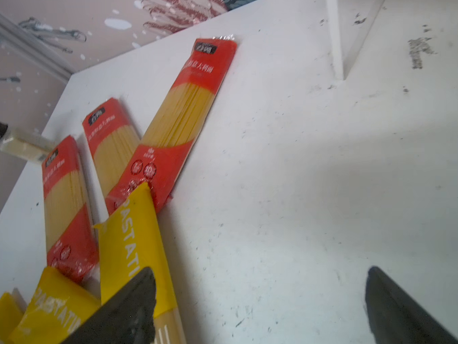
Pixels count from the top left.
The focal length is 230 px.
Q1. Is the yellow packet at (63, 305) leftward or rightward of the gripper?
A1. left

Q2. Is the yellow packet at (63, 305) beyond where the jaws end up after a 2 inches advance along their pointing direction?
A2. yes

